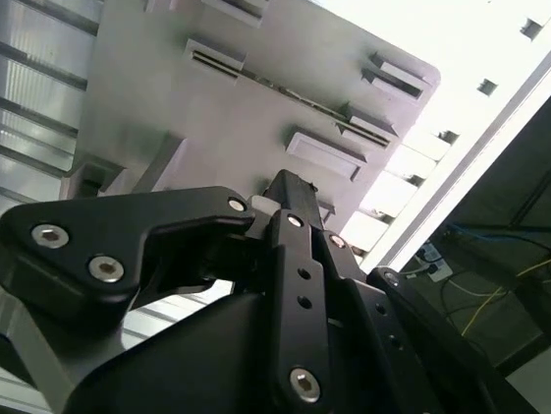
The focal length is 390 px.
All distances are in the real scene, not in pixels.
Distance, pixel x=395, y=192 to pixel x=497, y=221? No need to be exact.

44 in.

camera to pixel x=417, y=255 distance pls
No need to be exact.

53 in.

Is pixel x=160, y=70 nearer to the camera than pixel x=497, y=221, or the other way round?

Pixel x=160, y=70.

